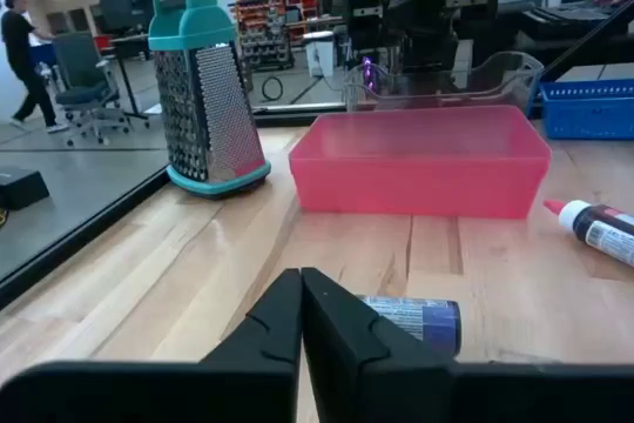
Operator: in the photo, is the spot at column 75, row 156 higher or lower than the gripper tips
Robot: Higher
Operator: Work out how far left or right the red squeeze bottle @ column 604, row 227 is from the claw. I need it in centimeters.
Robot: Right: 25.9 cm
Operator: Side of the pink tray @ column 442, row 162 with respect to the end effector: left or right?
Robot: Right
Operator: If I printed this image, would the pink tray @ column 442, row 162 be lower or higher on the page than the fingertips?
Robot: Higher
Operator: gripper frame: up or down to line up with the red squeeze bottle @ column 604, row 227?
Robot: Down
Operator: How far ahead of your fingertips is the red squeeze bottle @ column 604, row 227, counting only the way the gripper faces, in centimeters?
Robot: ~18.4 cm
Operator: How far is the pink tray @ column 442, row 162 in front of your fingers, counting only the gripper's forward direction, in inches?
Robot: ~9.8 in
